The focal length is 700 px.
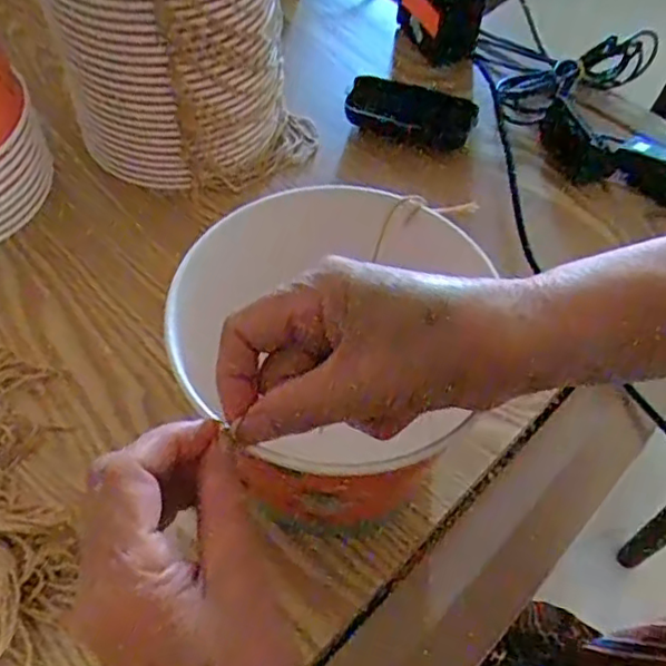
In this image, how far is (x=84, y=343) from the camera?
0.480 meters

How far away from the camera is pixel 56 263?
20.48 inches

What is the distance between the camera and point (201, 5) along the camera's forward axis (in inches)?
17.55

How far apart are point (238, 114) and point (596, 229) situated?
1.009 feet

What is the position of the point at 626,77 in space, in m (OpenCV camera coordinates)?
(0.287, -0.250, 0.685)

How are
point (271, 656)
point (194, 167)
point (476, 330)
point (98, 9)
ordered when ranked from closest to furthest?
point (476, 330) → point (271, 656) → point (98, 9) → point (194, 167)

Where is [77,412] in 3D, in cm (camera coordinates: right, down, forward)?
(-16.3, 5.1, 44.7)

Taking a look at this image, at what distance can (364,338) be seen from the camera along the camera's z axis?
27.3 centimetres

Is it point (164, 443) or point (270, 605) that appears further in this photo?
point (270, 605)

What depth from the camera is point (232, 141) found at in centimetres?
53.4

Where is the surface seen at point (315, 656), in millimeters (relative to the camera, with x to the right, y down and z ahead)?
(-9, 175, 379)

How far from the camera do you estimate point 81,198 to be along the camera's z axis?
0.552 m

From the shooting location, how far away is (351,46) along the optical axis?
27.12 inches

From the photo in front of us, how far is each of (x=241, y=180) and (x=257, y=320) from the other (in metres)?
0.298

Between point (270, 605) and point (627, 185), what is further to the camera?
point (627, 185)

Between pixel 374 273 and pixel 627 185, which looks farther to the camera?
pixel 627 185

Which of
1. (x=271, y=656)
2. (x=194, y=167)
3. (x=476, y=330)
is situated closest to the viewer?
(x=476, y=330)

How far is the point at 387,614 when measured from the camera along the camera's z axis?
1.309ft

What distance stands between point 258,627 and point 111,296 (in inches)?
10.04

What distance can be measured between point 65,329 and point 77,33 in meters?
0.202

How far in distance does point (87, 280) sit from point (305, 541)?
25.5 cm

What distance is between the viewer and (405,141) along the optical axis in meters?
0.585

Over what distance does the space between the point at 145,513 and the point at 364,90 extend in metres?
0.464
